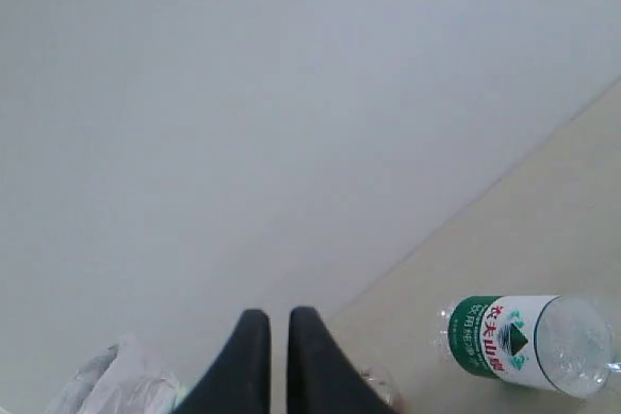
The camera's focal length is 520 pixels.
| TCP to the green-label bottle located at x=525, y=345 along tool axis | 19.0 centimeters. |
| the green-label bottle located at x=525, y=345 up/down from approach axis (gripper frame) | Down: 13.5 centimeters. |
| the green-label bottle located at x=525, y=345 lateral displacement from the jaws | Right: 16.5 centimeters. |
